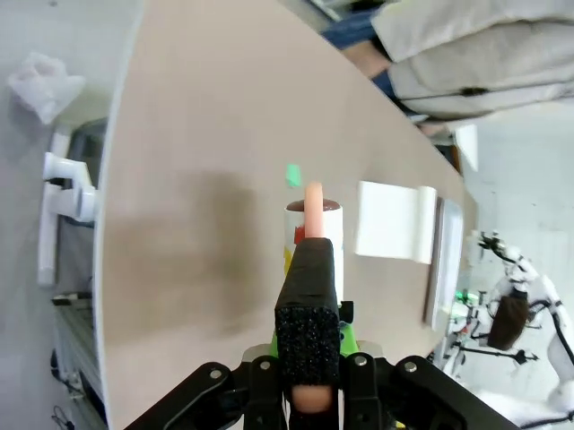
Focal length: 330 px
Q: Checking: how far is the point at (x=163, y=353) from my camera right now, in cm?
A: The camera sees the point at (x=163, y=353) at a depth of 22.3 cm.
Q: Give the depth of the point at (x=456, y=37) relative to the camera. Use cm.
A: Along the camera's viewing axis, the point at (x=456, y=37) is 49.7 cm out.
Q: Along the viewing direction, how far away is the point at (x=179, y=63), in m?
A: In this image, the depth of the point at (x=179, y=63) is roughly 0.221 m.
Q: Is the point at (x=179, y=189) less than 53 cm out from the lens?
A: yes
